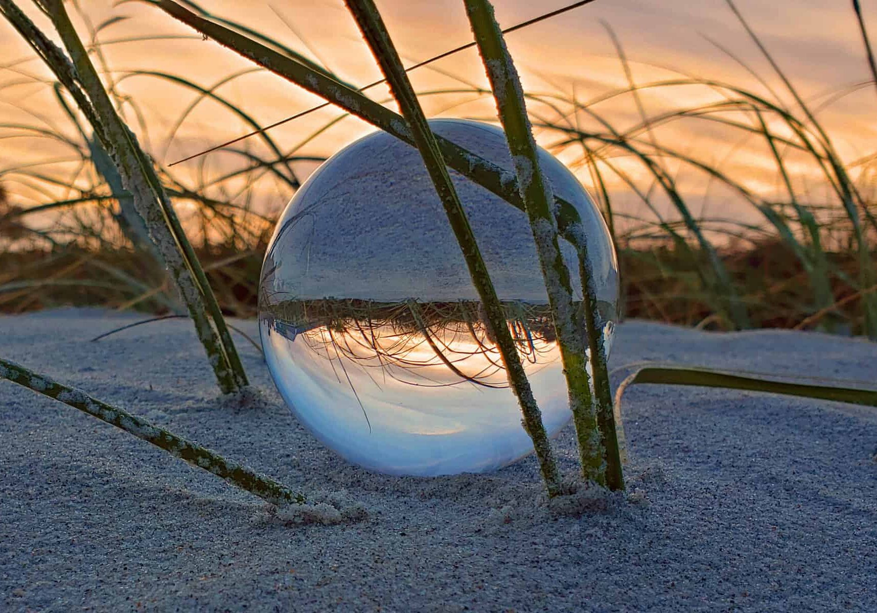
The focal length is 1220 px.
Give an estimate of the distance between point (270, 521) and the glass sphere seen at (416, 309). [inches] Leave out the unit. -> 2.2
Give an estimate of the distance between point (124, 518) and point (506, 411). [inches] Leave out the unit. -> 3.4
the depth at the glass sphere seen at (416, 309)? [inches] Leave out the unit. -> 10.3
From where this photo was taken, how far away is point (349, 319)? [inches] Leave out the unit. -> 10.6
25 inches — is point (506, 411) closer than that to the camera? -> Yes
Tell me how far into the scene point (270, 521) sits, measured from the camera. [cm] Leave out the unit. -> 26.2
